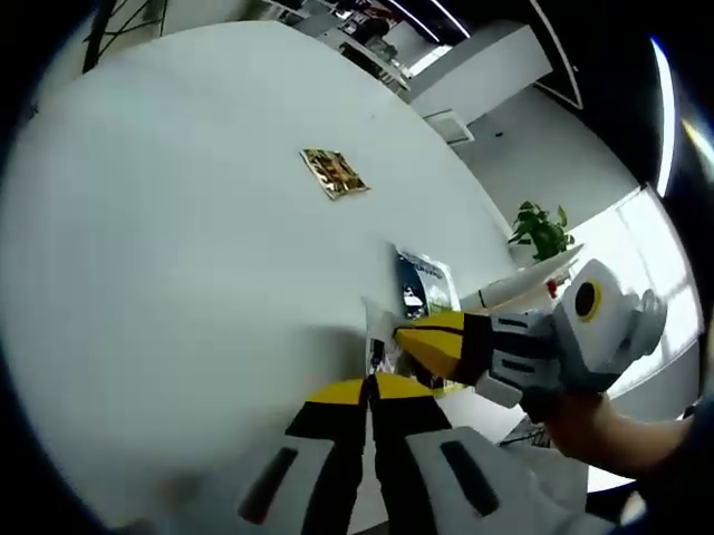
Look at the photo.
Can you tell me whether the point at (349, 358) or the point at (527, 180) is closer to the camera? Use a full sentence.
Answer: Out of the point at (349, 358) and the point at (527, 180), closest to the camera is the point at (349, 358).
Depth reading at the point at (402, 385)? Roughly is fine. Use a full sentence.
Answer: The distance from the camera to the point at (402, 385) comes out to 9 cm.
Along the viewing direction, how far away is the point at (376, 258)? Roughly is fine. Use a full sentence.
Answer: From the look of it, the point at (376, 258) is 22 cm from the camera.
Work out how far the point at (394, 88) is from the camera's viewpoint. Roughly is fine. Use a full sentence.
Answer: Relative to the camera, the point at (394, 88) sits at a depth of 220 cm.
